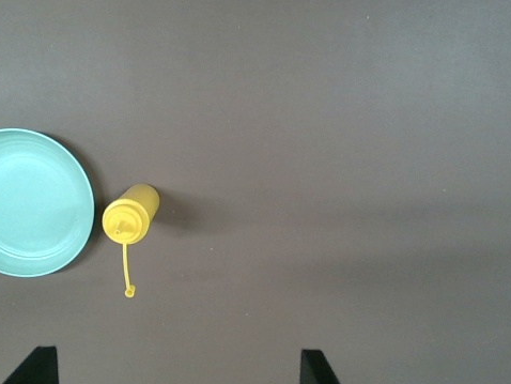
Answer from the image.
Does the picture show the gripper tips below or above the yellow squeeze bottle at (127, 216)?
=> below
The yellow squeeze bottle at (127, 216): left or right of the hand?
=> left
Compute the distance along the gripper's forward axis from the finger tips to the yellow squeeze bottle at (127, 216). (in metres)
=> 0.250 metres
